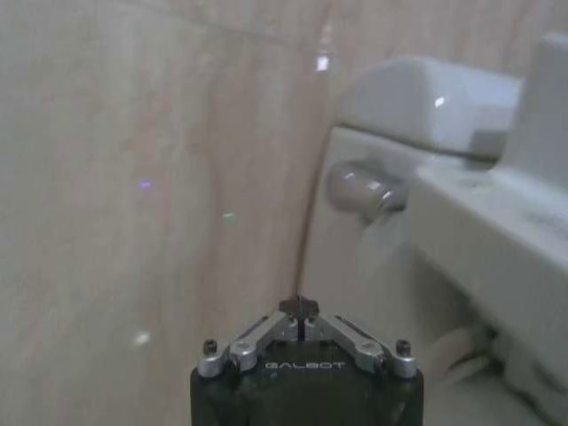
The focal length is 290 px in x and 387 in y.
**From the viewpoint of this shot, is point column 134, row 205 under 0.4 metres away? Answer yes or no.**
yes

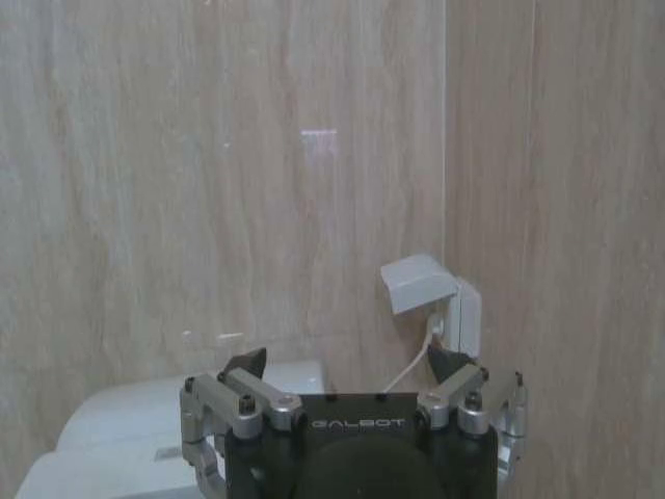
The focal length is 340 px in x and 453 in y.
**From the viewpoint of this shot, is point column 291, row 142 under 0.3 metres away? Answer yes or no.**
no

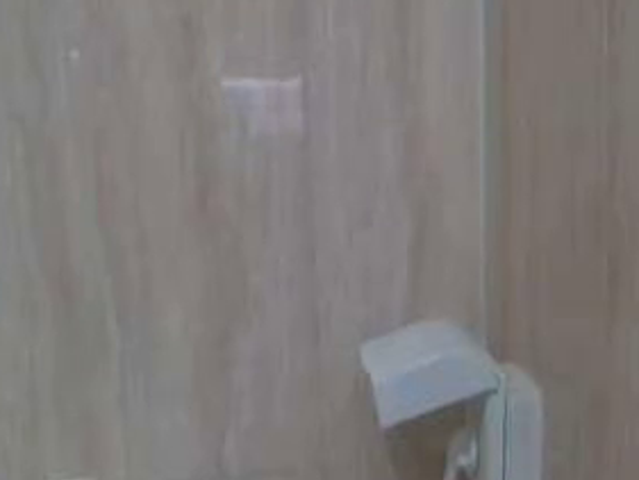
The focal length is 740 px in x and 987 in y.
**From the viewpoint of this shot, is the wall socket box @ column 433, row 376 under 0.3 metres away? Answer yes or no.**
no

